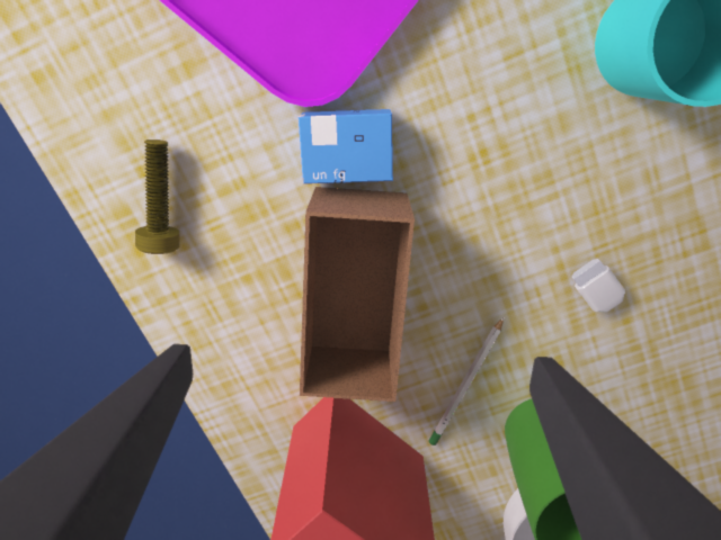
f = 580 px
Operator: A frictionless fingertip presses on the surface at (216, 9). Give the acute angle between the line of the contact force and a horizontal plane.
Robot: about 90°
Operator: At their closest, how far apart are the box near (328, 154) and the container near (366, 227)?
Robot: about 0.9 cm
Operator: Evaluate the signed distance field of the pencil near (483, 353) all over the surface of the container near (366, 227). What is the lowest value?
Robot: about 6.3 cm
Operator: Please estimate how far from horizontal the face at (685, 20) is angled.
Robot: about 0°
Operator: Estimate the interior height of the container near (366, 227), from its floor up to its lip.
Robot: about 6.8 cm
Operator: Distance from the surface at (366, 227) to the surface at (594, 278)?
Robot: about 17.3 cm
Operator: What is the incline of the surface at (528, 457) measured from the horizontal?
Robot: about 88°
